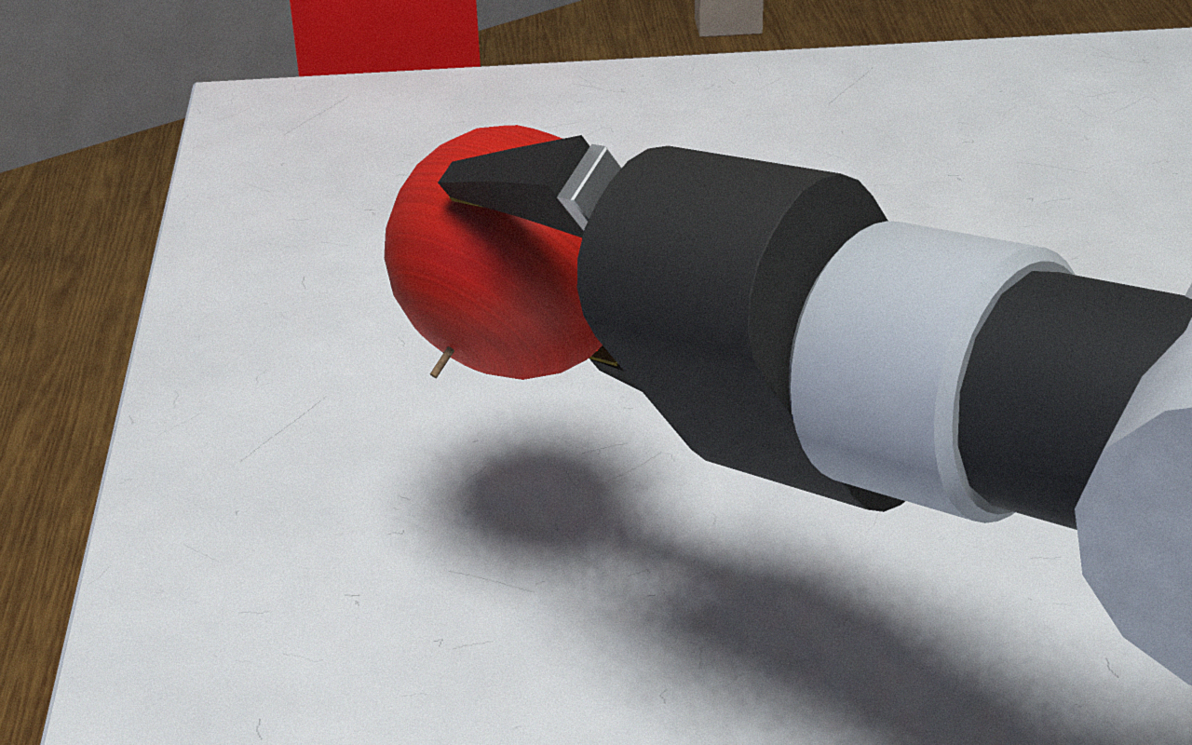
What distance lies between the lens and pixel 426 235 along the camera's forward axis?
55.8cm

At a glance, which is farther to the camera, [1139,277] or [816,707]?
[1139,277]

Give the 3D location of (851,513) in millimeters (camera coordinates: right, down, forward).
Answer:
(92, 51, 681)

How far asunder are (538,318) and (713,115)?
1.363ft

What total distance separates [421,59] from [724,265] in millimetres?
646

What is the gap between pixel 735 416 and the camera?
1.647 ft

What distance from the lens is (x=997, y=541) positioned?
66.6 centimetres

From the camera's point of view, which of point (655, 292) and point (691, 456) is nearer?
point (655, 292)

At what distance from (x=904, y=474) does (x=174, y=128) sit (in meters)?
2.632

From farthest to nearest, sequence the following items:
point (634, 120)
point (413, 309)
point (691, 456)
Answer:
point (634, 120) → point (691, 456) → point (413, 309)

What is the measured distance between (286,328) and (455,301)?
253 millimetres

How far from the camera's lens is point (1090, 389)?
0.422 m

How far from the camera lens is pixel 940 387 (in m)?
0.441

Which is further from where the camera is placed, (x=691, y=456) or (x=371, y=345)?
(x=371, y=345)

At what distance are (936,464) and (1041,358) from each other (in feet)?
0.120

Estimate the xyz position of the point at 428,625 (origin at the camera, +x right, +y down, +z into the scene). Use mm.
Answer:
(-56, 85, 637)

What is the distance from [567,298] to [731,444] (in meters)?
0.070

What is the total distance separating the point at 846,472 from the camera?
0.477 metres

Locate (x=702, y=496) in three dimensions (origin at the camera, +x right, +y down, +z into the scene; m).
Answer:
(0.039, 0.045, 0.692)

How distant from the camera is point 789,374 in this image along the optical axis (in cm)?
47.4

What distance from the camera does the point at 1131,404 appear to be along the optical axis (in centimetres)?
40.3

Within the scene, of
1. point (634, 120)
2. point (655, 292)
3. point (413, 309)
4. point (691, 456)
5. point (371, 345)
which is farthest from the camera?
point (634, 120)

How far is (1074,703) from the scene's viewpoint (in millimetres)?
599
